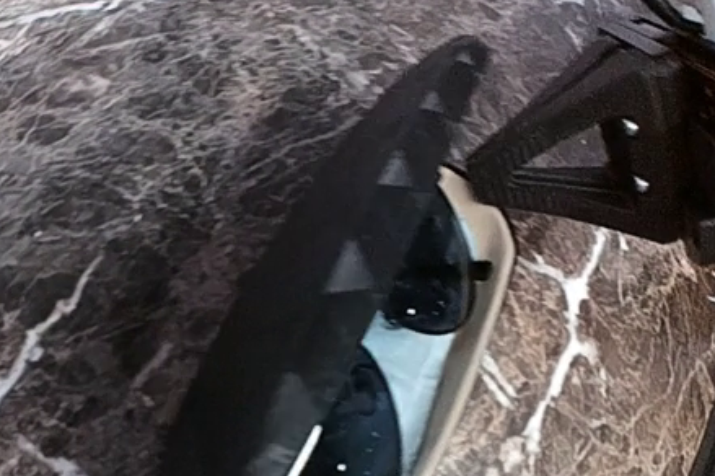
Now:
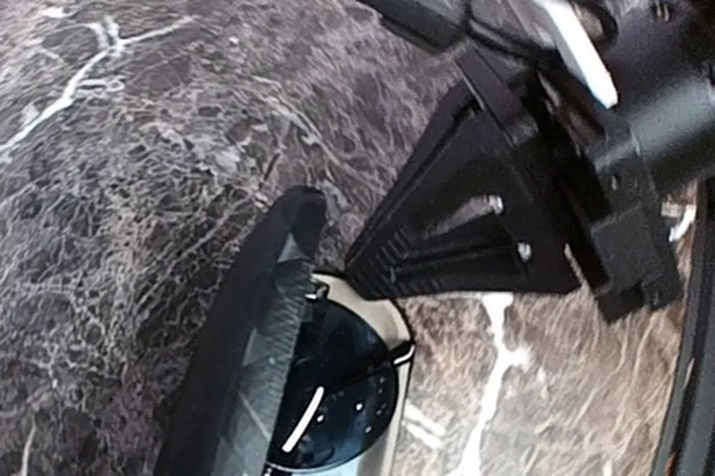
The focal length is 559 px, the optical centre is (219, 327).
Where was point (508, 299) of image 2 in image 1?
[585, 294]
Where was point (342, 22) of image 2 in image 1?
[474, 12]
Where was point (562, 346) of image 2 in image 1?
[623, 355]
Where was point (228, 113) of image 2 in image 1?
[363, 43]
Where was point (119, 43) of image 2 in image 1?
out of view
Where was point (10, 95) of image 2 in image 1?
out of view
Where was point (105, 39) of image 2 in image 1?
out of view
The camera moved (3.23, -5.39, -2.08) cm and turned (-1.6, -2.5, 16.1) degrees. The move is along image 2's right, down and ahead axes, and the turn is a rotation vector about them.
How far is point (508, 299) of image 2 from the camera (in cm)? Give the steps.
Same point in image 1: (585, 294)
Lens distortion: too large to triangulate
Depth ~ 22.4 cm
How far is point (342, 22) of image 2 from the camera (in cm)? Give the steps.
Same point in image 1: (474, 12)
Lens distortion: too large to triangulate
Depth ~ 27.2 cm
